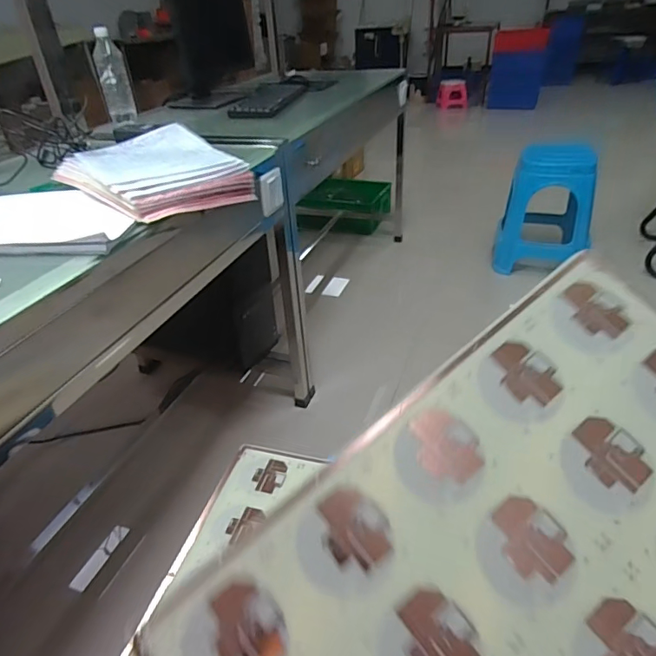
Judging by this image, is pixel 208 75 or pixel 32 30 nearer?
pixel 32 30

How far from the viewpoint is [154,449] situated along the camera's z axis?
1.21 metres

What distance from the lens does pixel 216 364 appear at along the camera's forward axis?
134.2 centimetres

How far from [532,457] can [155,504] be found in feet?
3.36

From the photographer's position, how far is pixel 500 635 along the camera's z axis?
0.978 ft

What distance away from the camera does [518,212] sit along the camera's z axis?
1.84 m

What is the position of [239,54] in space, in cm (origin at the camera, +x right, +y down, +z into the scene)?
(-28.1, -87.3, 154.9)

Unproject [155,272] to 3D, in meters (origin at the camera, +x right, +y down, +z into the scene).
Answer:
(-0.258, -0.083, 0.728)

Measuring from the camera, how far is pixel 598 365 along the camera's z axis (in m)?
0.38

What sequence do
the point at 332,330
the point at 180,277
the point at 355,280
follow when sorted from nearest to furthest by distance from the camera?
the point at 180,277, the point at 332,330, the point at 355,280

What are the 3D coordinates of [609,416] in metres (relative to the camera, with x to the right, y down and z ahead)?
(0.209, 0.066, 0.360)

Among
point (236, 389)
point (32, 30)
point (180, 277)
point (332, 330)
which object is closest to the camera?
point (180, 277)

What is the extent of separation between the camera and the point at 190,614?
0.976ft

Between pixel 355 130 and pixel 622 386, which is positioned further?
pixel 355 130

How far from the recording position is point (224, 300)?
51.39 inches

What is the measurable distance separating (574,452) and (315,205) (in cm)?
197.0

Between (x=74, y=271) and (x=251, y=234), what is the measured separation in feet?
1.46

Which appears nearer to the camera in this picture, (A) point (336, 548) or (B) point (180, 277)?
(A) point (336, 548)

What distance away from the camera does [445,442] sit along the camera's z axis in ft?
1.15

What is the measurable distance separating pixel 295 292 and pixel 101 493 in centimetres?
64.2

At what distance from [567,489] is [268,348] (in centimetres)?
111.7

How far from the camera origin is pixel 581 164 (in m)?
1.72

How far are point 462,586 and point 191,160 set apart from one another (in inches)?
29.27
